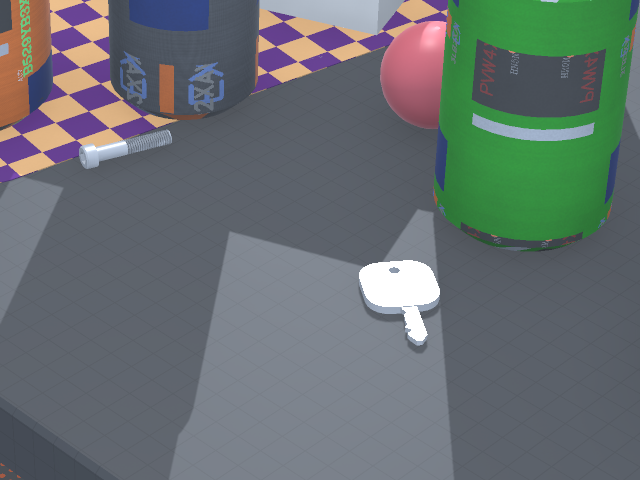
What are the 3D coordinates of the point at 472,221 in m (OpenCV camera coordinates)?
(0.056, -0.007, 0.785)

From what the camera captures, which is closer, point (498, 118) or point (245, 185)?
point (498, 118)

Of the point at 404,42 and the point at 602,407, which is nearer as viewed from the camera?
the point at 602,407

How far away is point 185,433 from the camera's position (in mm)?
700

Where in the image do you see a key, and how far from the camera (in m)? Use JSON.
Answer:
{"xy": [401, 292], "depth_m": 0.763}

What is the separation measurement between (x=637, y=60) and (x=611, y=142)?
0.145m

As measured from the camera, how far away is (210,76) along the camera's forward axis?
0.842 m

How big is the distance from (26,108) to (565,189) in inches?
8.62

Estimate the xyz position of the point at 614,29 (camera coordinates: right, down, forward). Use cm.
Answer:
(10.2, -7.3, 74.0)

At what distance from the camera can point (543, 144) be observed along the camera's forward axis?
0.757 m

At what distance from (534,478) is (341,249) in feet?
0.455

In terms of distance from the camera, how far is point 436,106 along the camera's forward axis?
83.5 cm

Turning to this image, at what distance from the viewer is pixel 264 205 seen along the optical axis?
81.1 cm

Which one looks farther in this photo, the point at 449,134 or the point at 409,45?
the point at 409,45

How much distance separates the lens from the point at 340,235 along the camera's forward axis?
0.796m

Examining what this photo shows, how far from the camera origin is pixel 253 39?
0.852 metres

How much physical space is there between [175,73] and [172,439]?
0.192 m

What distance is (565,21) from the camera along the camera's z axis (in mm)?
729
